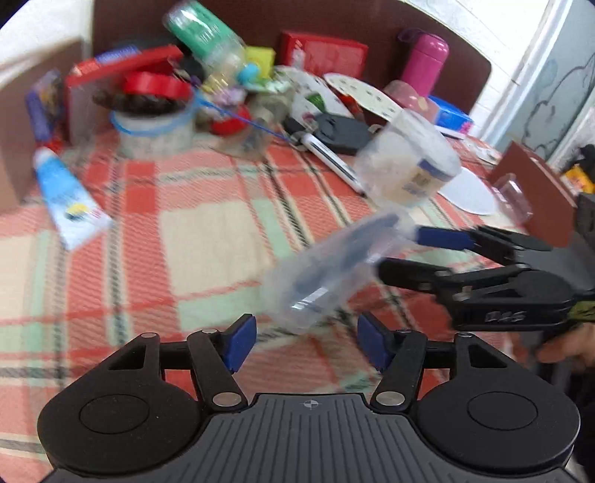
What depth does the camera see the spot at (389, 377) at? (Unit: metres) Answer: 0.069 metres
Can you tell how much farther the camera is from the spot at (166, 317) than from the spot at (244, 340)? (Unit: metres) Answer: 0.041 metres
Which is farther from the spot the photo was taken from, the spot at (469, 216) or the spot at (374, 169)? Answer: the spot at (469, 216)
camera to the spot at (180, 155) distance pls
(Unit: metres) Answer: 0.253 metres
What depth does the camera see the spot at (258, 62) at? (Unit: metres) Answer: 0.326 metres
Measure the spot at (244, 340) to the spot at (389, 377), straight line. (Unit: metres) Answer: 0.070 metres
